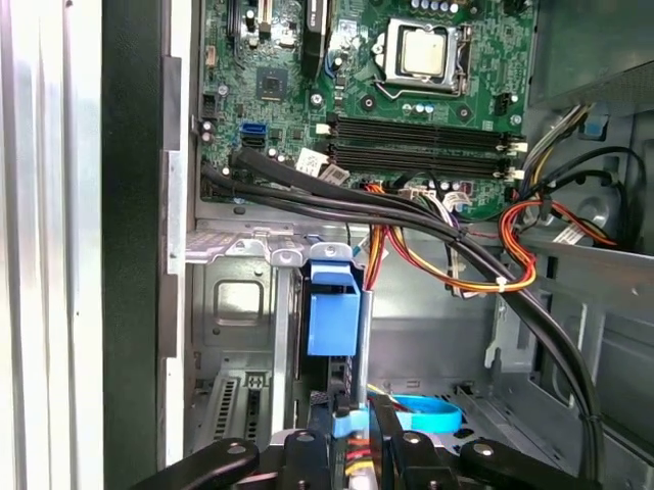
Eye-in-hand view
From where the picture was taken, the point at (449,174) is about 0.308 meters away.
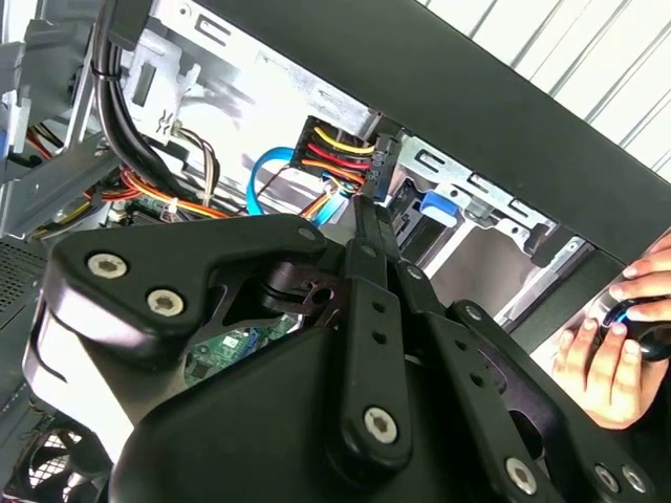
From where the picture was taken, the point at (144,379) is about 0.070 meters away.
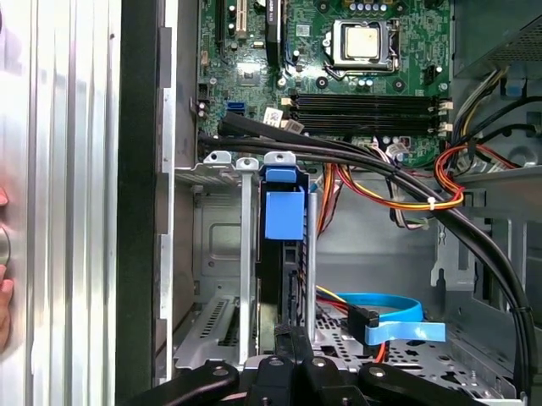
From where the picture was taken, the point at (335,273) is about 0.338 meters away.
